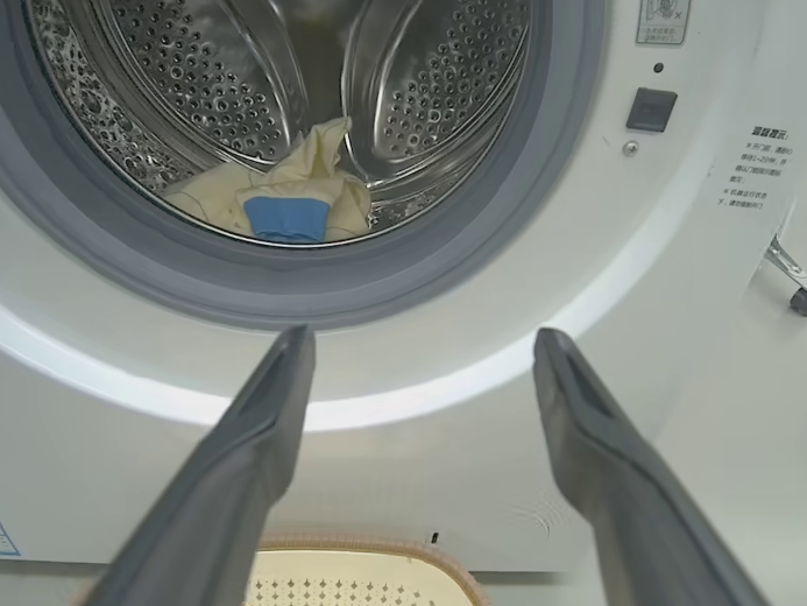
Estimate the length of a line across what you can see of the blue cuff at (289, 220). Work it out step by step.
Physical size ≈ 5.9 cm
Edges: (249, 219), (326, 221)
Size in pixels = √((326 - 249)² + (221 - 219)²) = 77 px
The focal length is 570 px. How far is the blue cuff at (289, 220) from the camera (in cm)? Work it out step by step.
Depth = focal length · physical size / size in pixels = 570 · 5.9 / 77 = 43.7 cm
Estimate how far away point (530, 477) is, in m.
0.45
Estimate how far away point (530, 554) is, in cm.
51.7
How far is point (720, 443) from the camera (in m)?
0.75
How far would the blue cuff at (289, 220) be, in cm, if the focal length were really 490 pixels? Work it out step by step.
Depth = focal length · physical size / size in pixels = 490 · 5.9 / 77 = 37.5 cm
